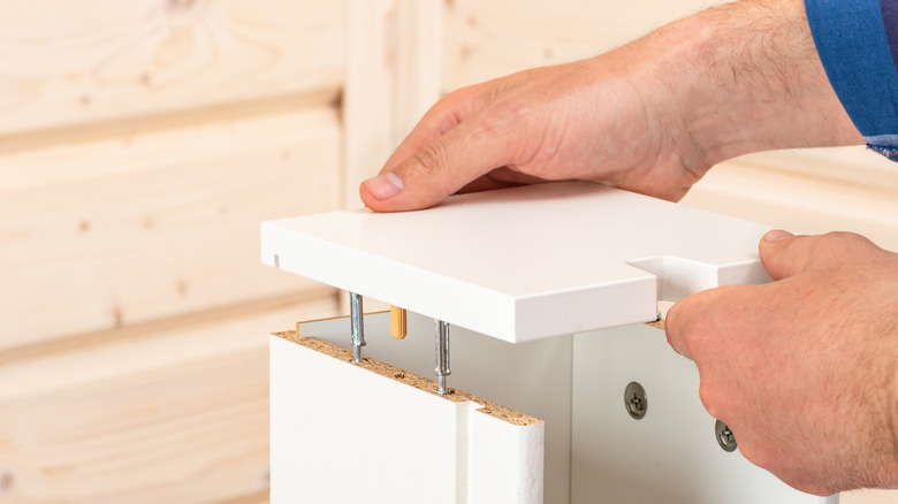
Input: What's the end-to-end length of the white furniture board at (524, 258)? Give it in cm.
Output: Along its longest axis, the white furniture board at (524, 258) measures 22.3 cm.
